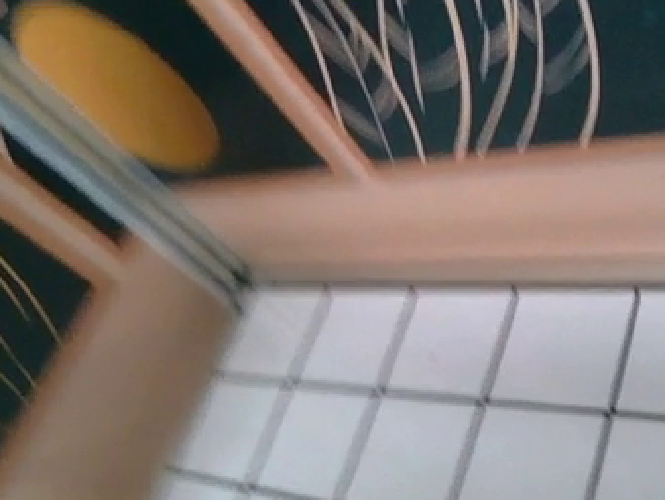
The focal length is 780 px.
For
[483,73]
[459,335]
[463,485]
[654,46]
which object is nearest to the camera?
[654,46]

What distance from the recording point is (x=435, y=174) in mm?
600

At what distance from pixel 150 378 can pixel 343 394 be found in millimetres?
239

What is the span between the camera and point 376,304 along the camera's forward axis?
2.287 ft

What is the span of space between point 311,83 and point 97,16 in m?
0.17

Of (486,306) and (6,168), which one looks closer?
(486,306)

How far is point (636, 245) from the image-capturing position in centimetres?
56.1

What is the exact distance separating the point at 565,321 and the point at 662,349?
8.0 cm

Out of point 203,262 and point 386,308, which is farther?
point 203,262

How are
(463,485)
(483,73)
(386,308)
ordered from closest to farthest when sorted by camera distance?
1. (483,73)
2. (463,485)
3. (386,308)

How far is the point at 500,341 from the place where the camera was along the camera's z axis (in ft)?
1.94

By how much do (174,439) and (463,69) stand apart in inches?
17.72

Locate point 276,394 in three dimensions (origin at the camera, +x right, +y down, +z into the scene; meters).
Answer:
(-0.050, 0.131, 0.702)

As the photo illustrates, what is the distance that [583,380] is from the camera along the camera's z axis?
1.733 feet

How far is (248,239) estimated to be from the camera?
824mm

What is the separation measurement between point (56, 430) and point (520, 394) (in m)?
0.43

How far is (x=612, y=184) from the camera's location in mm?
526

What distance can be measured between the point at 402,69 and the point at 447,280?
209 millimetres

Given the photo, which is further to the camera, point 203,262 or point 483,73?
point 203,262

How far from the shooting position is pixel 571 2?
0.42 m

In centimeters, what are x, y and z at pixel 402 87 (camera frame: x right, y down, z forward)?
(4.8, -10.8, 53.5)

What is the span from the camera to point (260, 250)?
837mm

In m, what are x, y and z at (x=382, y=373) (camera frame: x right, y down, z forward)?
(0.042, 0.103, 0.644)
